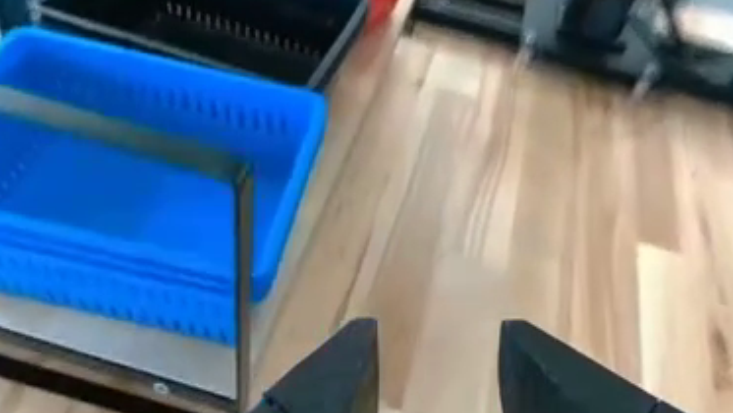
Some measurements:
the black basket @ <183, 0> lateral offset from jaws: left: 15.1 centimetres
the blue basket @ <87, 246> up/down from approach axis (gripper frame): down: 3.1 centimetres
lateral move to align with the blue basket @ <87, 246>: left: 12.8 centimetres
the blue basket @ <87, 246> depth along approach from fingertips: 13.2 centimetres
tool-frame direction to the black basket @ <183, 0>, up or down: up
